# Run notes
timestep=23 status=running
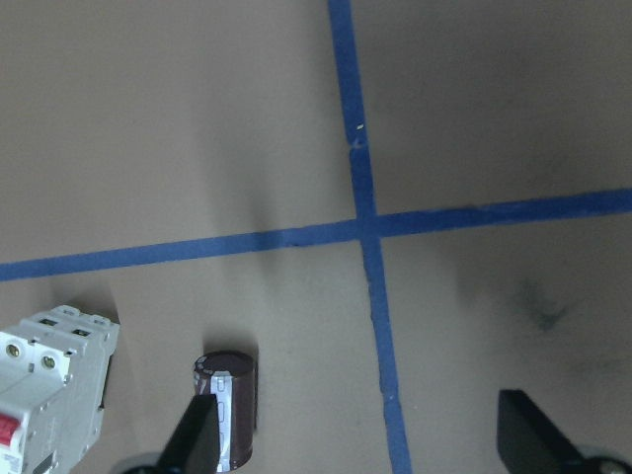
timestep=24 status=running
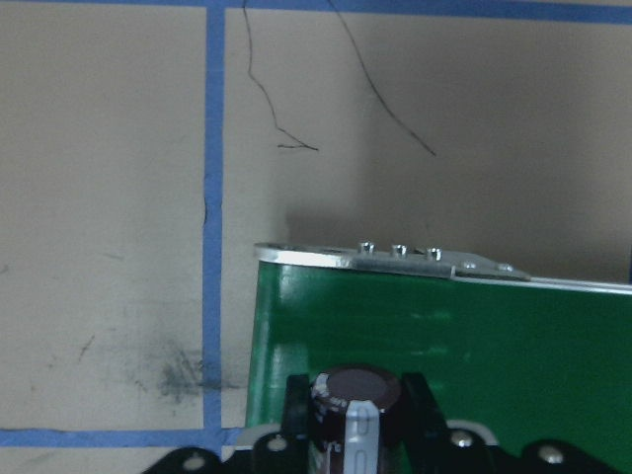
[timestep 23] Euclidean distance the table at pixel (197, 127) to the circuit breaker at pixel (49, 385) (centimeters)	13.8
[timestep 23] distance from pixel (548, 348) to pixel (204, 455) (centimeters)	17.2
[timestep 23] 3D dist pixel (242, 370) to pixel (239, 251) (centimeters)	5.9
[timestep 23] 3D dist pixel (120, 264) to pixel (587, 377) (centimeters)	24.4
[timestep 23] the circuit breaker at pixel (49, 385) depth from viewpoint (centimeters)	20.7
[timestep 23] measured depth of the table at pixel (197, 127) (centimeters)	22.4
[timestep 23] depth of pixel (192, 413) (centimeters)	13.2
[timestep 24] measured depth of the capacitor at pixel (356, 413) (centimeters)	13.2
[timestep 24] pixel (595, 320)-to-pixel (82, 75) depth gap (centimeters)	4.8
